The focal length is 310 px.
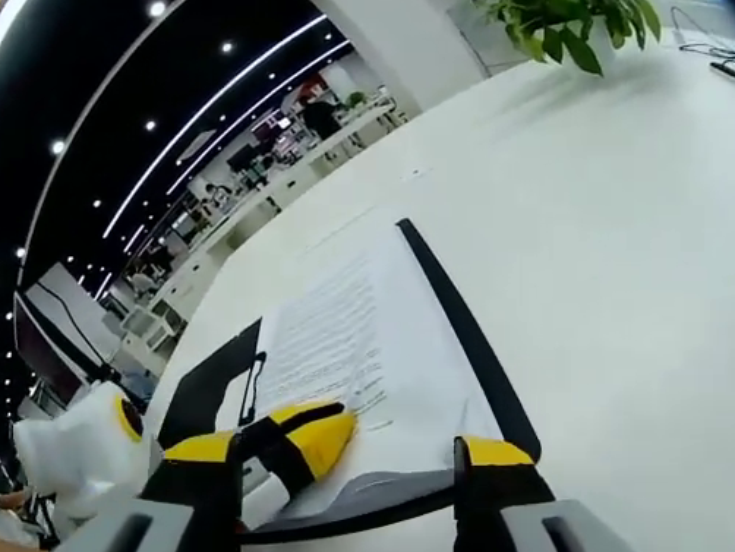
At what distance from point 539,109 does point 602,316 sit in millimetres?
449

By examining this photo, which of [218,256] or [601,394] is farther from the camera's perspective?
[218,256]

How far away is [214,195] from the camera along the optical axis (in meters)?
5.109

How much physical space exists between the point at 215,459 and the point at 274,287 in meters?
0.408

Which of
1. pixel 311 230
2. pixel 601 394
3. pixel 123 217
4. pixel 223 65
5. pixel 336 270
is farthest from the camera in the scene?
pixel 123 217

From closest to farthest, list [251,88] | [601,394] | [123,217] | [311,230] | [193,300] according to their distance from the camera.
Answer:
[601,394]
[311,230]
[193,300]
[123,217]
[251,88]

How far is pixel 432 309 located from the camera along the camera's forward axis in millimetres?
221

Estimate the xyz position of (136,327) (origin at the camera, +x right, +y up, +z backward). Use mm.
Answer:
(-2501, -503, -2653)

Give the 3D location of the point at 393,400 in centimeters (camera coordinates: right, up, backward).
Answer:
(1.6, -7.5, -17.6)

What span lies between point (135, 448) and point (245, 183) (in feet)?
19.057

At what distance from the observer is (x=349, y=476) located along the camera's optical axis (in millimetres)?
146

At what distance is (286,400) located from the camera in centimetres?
23.7

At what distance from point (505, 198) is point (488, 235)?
2.37 inches

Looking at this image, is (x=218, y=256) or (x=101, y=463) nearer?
(x=101, y=463)

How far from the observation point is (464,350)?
0.180 metres

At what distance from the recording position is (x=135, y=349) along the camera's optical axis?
2734mm

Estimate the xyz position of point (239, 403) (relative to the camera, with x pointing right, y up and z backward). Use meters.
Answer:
(-0.138, -0.137, -0.294)

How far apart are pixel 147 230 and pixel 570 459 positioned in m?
6.493

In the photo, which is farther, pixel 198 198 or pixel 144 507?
pixel 198 198

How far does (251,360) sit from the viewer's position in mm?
355

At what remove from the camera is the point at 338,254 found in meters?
0.431

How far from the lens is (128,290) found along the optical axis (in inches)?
175.33

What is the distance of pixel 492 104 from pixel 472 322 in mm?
615
